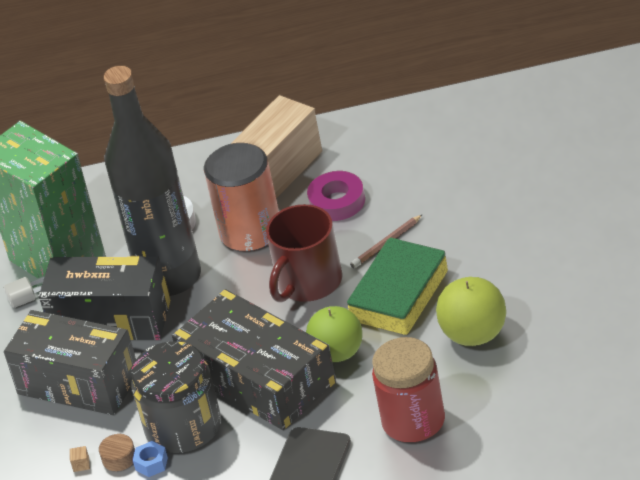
Operator: Looking at this photo, what's the depth of the cylinder at (x=117, y=452)?
[A] 8.20 m
[B] 2.88 m
[C] 5.79 m
[D] 4.09 m
Robot: [B] 2.88 m
Operator: How far does the box at (x=259, y=358) lie from the point of view of this shot?
[A] 2.90 m
[B] 4.27 m
Robot: [A] 2.90 m
Operator: Estimate the true distance between the block at (x=285, y=139) and the cylinder at (x=117, y=452).
[A] 1.04 m
[B] 1.55 m
[C] 0.47 m
[D] 0.70 m
Robot: [C] 0.47 m
